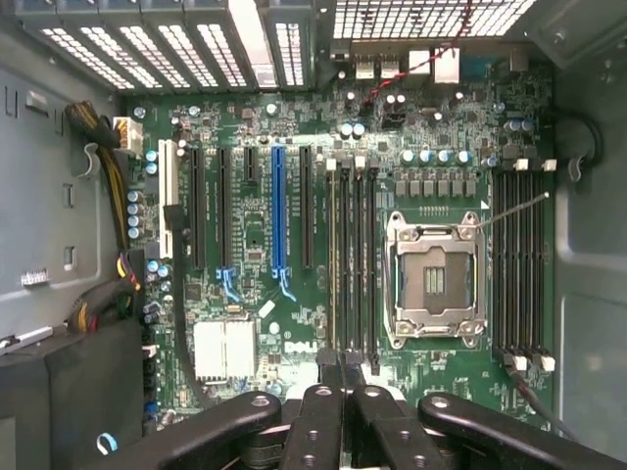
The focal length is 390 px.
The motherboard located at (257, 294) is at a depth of 11.5 inches.
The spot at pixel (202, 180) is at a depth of 11.3 inches.
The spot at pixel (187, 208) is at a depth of 11.5 inches.
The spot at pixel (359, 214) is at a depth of 11.3 inches.
